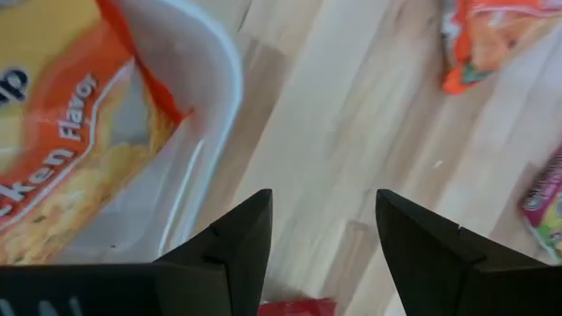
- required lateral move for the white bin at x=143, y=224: left
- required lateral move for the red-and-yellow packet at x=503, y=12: right
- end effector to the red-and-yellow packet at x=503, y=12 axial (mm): 118
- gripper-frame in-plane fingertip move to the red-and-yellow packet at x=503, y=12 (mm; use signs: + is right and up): [125, 74]
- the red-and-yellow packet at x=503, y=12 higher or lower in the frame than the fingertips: higher
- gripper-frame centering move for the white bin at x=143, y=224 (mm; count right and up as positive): [-103, -47]
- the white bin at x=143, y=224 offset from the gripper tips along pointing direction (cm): 6
